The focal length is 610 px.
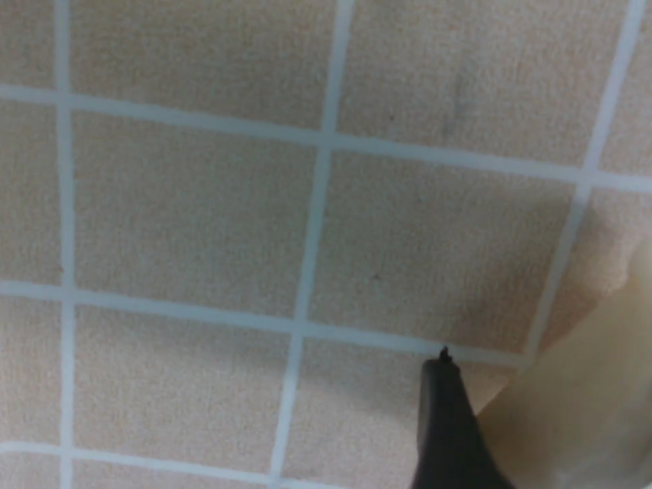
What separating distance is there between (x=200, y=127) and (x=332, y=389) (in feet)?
0.209

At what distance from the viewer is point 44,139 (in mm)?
120

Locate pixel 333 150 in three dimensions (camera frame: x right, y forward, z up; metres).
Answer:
(0.001, 0.119, 0.018)

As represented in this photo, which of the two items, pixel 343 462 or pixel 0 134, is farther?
pixel 343 462

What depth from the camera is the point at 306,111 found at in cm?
11.7

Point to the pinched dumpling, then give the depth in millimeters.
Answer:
(595, 401), 100 millimeters

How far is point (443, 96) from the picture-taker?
11.5cm

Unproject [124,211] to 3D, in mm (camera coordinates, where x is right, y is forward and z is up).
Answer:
(-41, 125, 7)

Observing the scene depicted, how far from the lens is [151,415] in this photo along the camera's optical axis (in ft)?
0.465

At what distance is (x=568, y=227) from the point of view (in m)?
0.123

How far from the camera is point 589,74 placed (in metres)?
0.113

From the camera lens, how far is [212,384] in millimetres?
138

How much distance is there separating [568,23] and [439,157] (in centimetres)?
3.2

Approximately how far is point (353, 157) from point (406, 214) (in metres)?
0.016

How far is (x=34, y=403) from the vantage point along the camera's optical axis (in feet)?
0.464

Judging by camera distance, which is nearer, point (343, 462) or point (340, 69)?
point (340, 69)

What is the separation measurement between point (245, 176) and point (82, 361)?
0.190 ft
